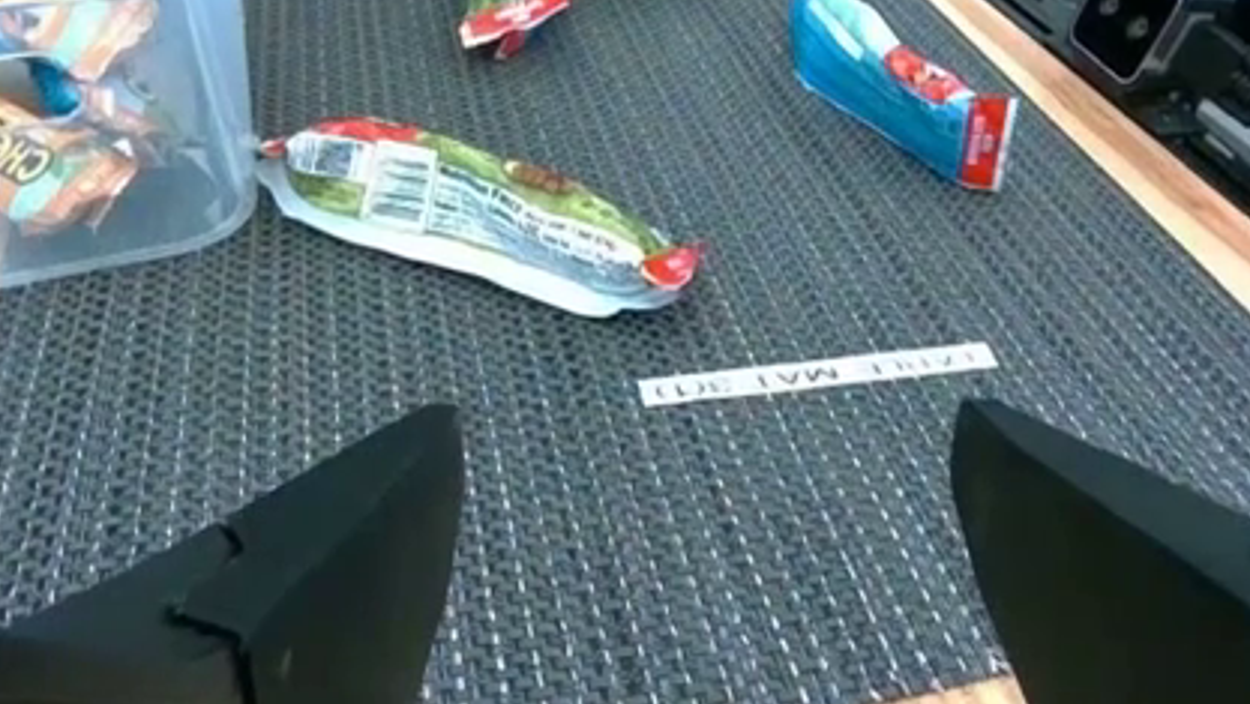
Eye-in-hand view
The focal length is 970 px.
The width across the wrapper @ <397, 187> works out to 35 mm.
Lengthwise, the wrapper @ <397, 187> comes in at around 131 mm.
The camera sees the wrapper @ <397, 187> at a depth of 280 mm.
